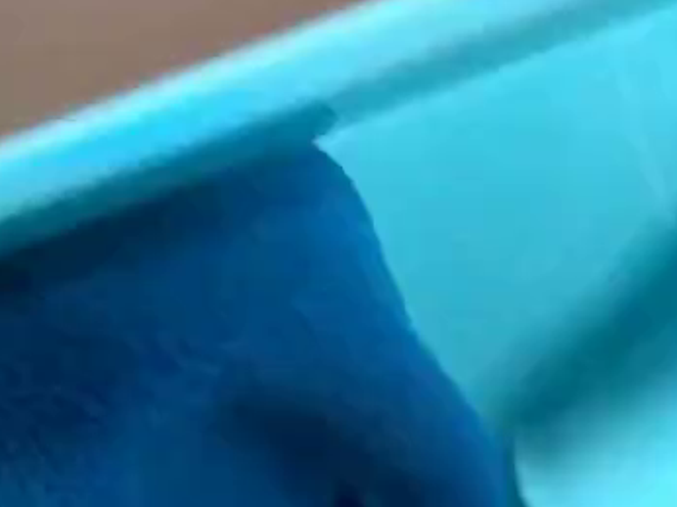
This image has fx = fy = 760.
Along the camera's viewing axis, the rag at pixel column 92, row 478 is 10 cm out.
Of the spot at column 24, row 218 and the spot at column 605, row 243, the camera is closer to the spot at column 24, row 218.
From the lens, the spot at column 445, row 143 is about 15 cm away.
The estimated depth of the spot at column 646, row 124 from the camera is 15 cm.
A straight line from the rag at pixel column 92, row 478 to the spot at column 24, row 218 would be 5 cm long.
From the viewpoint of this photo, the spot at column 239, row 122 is 15 cm away.
